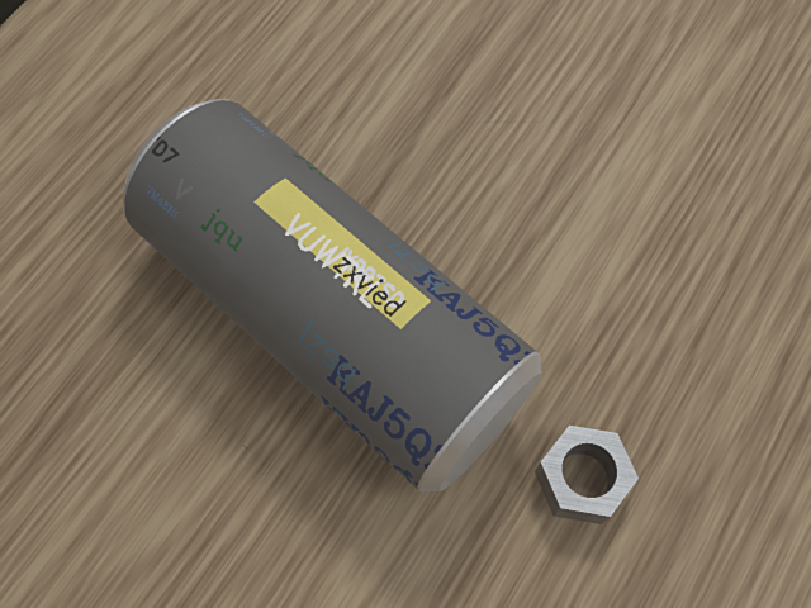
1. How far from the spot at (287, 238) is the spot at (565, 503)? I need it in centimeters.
11.3 cm
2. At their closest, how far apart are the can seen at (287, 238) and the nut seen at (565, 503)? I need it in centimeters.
1.5 cm
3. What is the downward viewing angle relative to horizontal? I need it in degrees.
67 degrees
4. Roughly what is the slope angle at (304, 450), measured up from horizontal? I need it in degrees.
0 degrees
